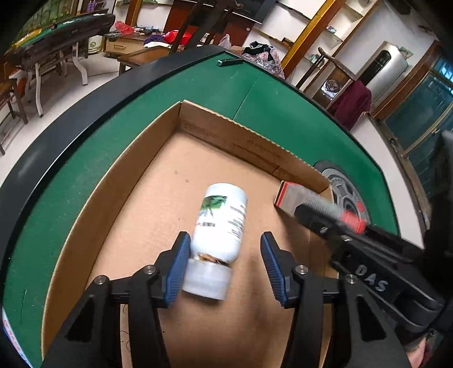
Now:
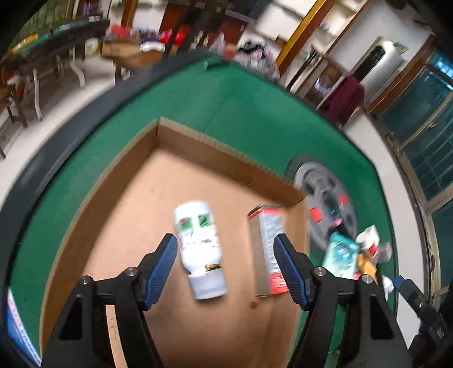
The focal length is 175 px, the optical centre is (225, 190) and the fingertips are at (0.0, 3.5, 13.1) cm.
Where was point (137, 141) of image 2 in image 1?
[158, 122]
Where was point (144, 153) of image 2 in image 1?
[164, 137]
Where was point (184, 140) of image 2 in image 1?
[209, 120]
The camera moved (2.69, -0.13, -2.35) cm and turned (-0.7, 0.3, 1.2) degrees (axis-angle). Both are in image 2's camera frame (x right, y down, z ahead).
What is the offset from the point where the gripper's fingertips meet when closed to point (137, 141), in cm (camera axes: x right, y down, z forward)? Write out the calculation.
In image 1: (158, 122)
Lens distortion: too large to triangulate
Estimated depth ≈ 14.7 cm
Right of the camera ≈ -8.5 cm
Down from the camera ≈ -4.7 cm
From the fingertips = (right, down, depth) - fingertips = (-8.5, -4.7, 14.7) - (0.0, 3.5, 13.1) = (-8.5, -8.2, 1.6) cm
Would the fingertips close on that exact spot? no
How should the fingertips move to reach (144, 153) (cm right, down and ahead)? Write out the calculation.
In image 1: (164, 137)
Lens distortion: too large to triangulate
Estimated depth ≈ 17.4 cm
Right of the camera ≈ -8.9 cm
Down from the camera ≈ -4.1 cm
From the fingertips = (right, down, depth) - fingertips = (-8.9, -4.1, 17.4) - (0.0, 3.5, 13.1) = (-8.9, -7.6, 4.3) cm
Would the fingertips close on that exact spot? no
